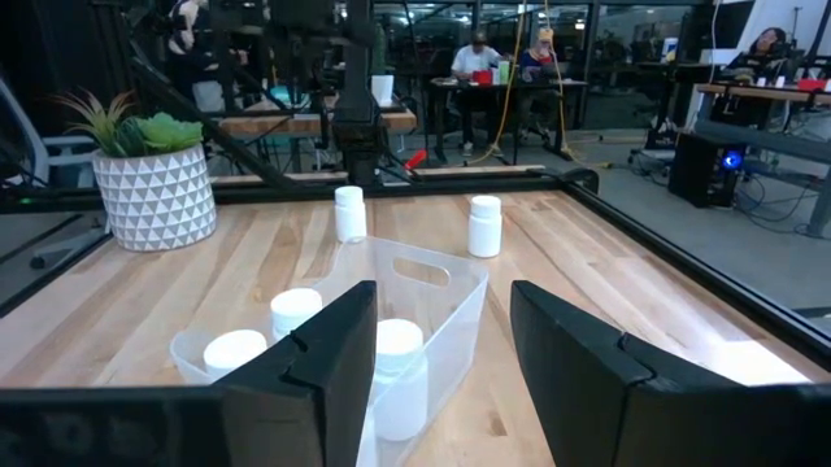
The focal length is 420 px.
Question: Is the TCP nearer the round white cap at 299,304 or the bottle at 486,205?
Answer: the round white cap

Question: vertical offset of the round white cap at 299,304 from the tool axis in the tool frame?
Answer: 9.4 cm down

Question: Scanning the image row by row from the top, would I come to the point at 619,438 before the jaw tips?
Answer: no

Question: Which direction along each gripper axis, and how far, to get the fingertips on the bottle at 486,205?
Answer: 7.6 cm right; 9.0 cm down; 39.3 cm forward

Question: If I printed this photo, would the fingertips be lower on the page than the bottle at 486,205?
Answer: yes

